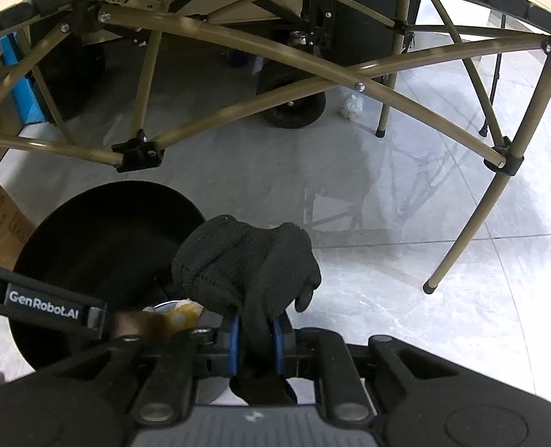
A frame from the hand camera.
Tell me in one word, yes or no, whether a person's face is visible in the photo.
No
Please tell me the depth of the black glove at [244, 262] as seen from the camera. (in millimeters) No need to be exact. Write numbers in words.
one hundred thirty-nine millimetres
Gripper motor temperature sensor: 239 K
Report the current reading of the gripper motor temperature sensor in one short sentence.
The gripper motor temperature sensor reads 239 K.
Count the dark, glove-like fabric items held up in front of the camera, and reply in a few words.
Just one.
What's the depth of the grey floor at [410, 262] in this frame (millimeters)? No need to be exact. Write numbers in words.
five hundred eighty-one millimetres
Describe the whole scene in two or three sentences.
A black gripper is holding up a dark piece of fabric that looks like a glove, above a pale grey tiled floor. To the left is a round black container, and part of the equipment carries the text "GenRobot." Behind them is a folding frame of bronze-coloured tubes with black joints, with a black wheel visible beyond it.
